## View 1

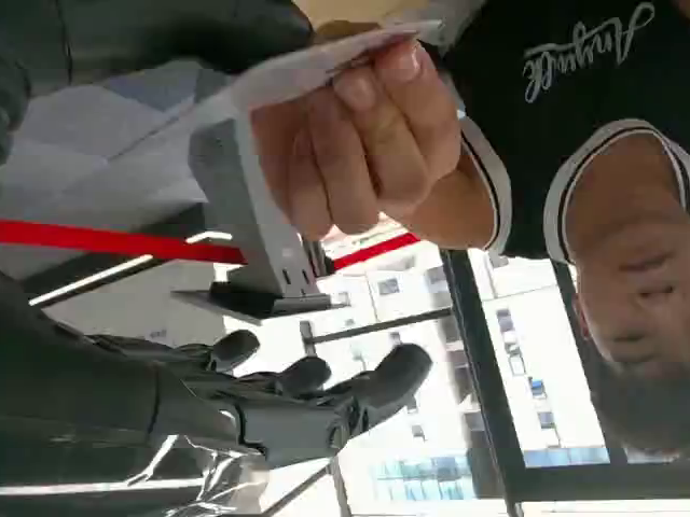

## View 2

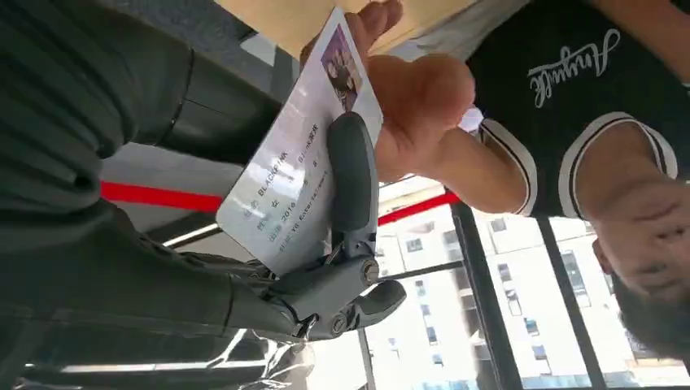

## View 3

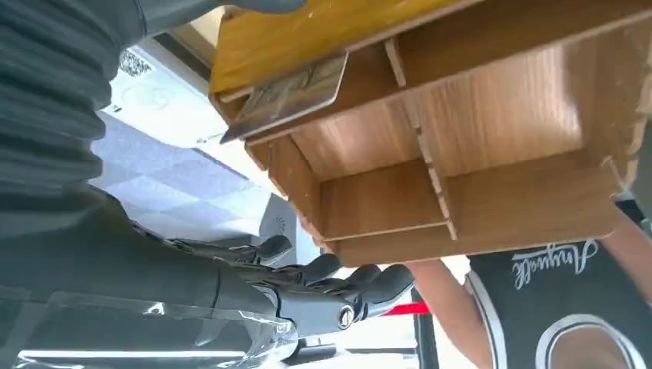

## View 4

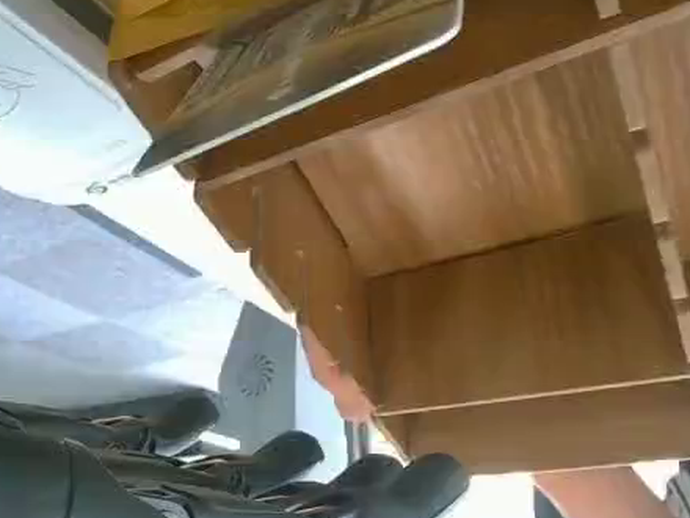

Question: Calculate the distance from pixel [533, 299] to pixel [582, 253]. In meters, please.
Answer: Approximately 0.02 m

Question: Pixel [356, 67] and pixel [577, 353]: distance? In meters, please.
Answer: Approximately 0.14 m

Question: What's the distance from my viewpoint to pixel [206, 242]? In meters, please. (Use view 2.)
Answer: Approximately 3.16 m

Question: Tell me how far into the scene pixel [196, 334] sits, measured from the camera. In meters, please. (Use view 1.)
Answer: Approximately 2.95 m

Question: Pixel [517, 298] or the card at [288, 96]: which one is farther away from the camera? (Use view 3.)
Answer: Pixel [517, 298]

